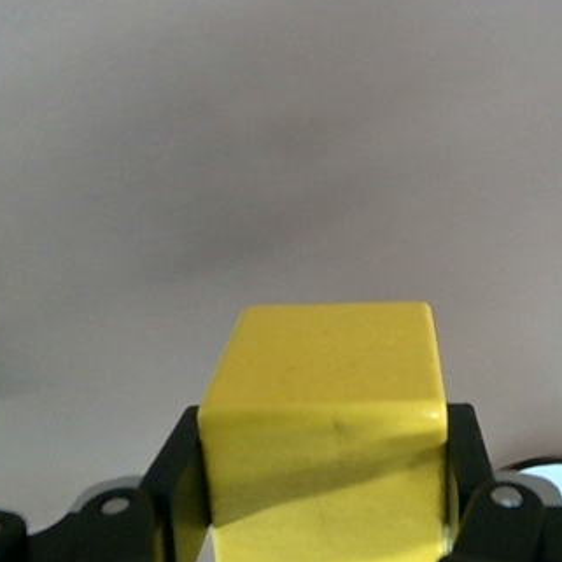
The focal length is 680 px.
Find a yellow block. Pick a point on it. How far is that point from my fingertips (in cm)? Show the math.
Where the fingertips would meet: at (328, 436), depth ≈ 16.4 cm
Yellow block: at (324, 407), depth ≈ 13.3 cm
Ahead = object depth − fingertip depth = 13.3 − 16.4 = -3.1 cm
Right of the fingertips ≈ 0.1 cm
Down from the fingertips ≈ -1.7 cm
Total distance = √(ahead² + right² + down²) = √((-3.1)² + 0.1² + (-1.7)²) = 3.5 cm
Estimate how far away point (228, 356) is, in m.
0.153
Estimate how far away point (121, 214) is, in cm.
49.8
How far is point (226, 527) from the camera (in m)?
0.139
